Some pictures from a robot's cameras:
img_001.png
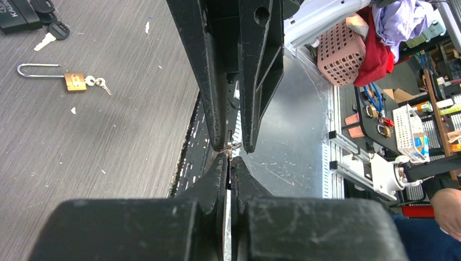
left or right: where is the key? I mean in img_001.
Left
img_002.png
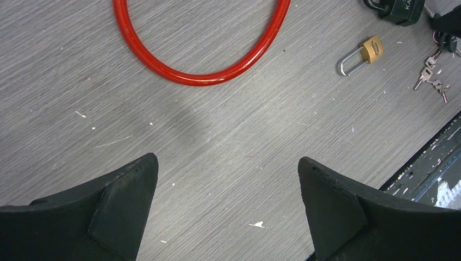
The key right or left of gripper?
Right
